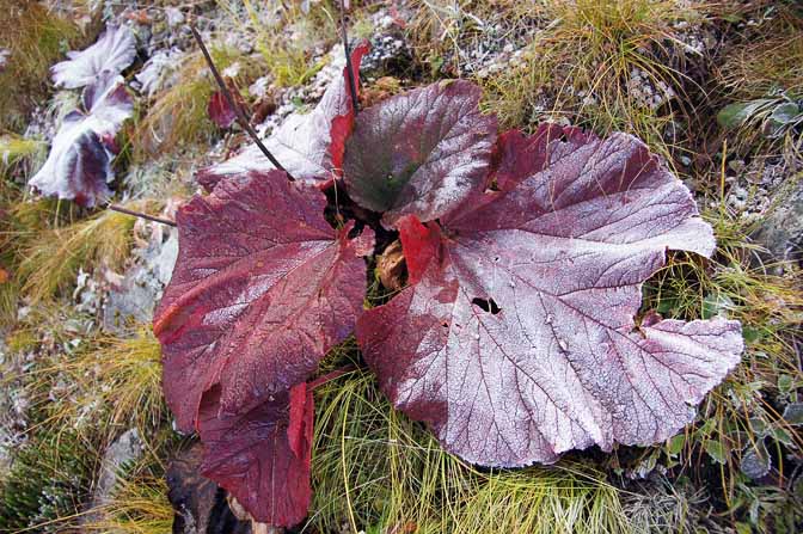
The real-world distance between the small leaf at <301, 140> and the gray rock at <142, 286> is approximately 21.8 centimeters.
